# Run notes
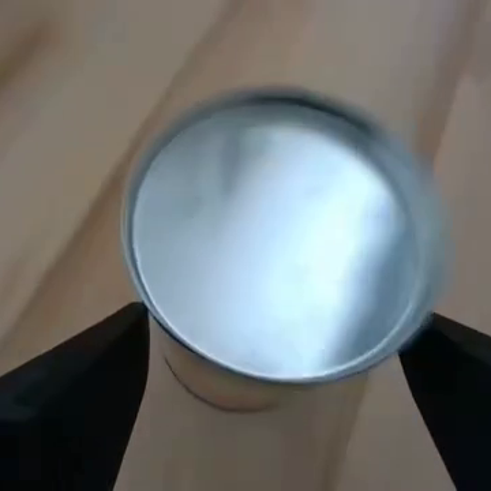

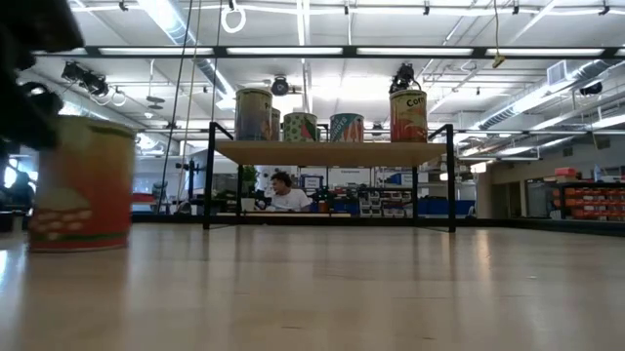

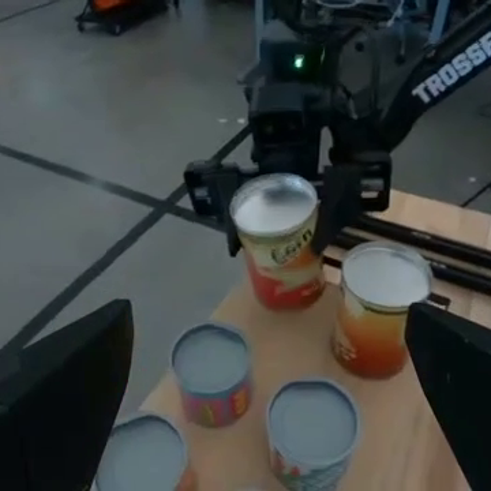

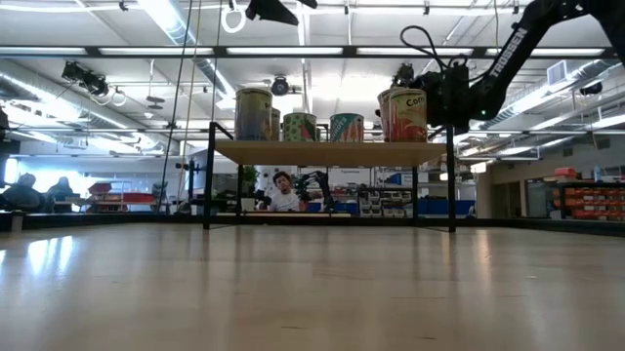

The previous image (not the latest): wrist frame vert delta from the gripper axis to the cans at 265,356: down: 6.7 in
